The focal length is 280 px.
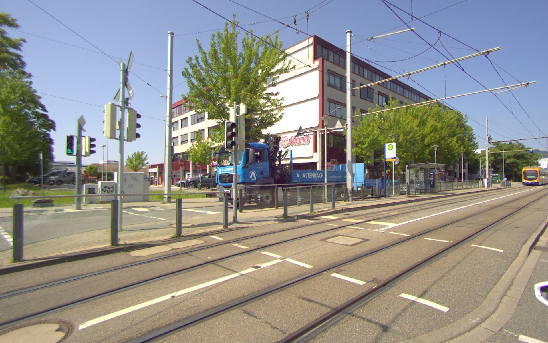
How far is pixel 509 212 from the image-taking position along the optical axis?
1116 cm

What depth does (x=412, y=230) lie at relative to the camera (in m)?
7.51

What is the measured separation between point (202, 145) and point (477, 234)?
81.2 feet

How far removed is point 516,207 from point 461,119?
3888 centimetres

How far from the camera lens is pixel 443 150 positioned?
3971 centimetres

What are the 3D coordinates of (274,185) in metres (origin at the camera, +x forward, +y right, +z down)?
(12.56, -0.06, 0.50)

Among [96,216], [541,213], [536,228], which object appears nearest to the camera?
[536,228]

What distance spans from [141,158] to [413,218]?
45.5 m

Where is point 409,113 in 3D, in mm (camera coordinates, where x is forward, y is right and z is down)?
(37706, 17866, -7802)

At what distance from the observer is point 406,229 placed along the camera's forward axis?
7.60 m

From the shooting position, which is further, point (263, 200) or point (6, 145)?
point (6, 145)

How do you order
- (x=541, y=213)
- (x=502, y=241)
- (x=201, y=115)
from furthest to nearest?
1. (x=201, y=115)
2. (x=541, y=213)
3. (x=502, y=241)

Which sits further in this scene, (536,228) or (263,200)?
(263,200)

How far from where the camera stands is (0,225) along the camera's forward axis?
26.8 feet

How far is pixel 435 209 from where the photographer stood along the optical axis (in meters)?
11.8

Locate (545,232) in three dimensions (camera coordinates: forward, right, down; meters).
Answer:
(7.91, 7.58, 1.59)

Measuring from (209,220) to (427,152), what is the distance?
3590cm

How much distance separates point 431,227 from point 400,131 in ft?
80.2

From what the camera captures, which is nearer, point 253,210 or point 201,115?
point 253,210

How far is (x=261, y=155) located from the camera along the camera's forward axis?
13.5m

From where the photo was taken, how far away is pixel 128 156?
146 ft

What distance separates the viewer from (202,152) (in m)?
28.9

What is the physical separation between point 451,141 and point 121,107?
4125 centimetres
